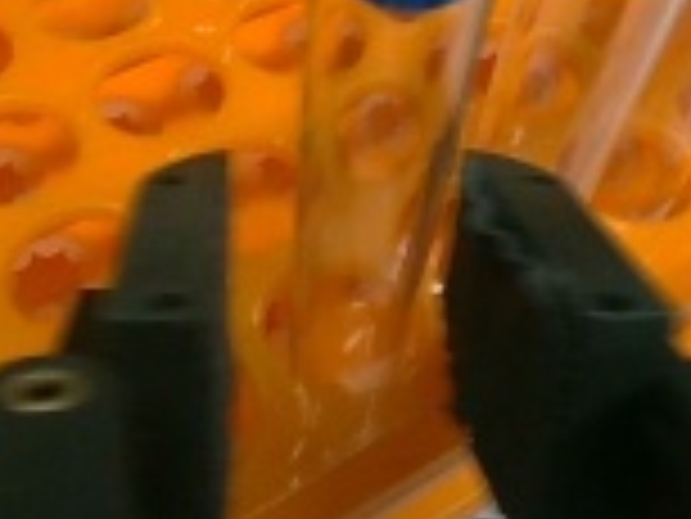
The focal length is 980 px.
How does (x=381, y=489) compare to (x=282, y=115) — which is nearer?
(x=381, y=489)

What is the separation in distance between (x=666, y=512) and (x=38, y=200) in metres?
0.082

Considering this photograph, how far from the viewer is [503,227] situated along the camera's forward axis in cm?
8.6

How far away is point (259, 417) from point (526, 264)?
3.4 centimetres

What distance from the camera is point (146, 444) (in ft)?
0.247

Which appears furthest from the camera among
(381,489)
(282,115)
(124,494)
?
(282,115)

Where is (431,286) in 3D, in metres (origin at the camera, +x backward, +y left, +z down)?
(-0.095, -0.008, 0.002)

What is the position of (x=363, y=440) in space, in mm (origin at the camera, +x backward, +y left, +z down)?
(-96, -1, 17)

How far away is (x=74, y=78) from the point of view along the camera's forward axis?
13.5 cm

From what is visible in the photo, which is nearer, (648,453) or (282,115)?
(648,453)

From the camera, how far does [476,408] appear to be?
9.0cm

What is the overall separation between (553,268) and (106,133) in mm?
72

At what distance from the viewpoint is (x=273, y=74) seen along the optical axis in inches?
5.45

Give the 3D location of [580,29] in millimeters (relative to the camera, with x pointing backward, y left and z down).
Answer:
(-89, -21, -21)

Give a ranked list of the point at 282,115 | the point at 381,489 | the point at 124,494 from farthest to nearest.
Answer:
the point at 282,115
the point at 381,489
the point at 124,494

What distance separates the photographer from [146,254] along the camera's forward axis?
3.23 inches

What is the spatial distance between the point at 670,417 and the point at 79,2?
0.365 feet

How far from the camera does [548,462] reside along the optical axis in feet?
0.252

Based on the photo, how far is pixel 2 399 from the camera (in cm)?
6.8

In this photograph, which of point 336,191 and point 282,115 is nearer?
point 336,191

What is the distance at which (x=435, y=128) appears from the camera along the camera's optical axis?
7.3 cm

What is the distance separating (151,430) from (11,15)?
9.0cm
